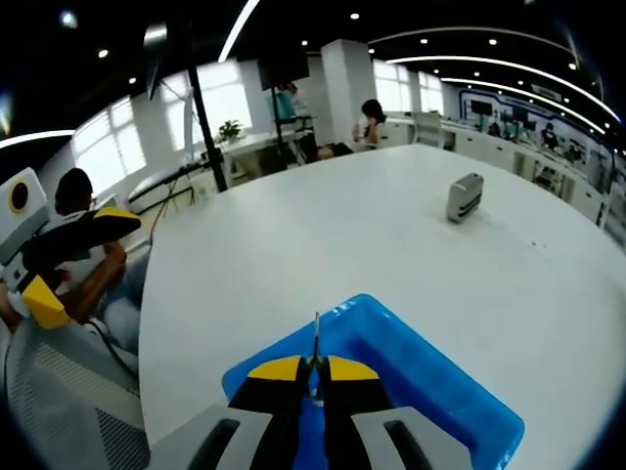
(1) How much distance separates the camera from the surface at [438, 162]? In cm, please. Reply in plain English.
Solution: The camera is 63.6 centimetres from the surface at [438, 162].
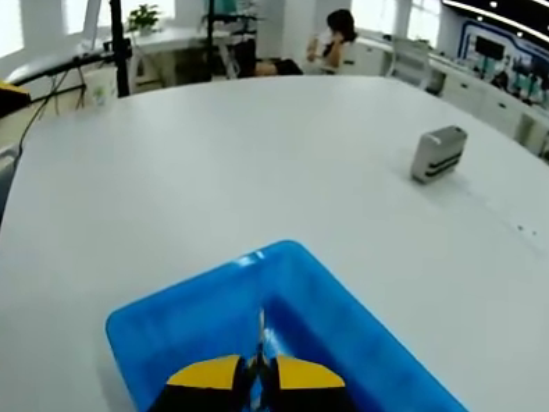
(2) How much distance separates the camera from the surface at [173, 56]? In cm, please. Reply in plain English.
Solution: The camera is 247.4 centimetres from the surface at [173, 56].
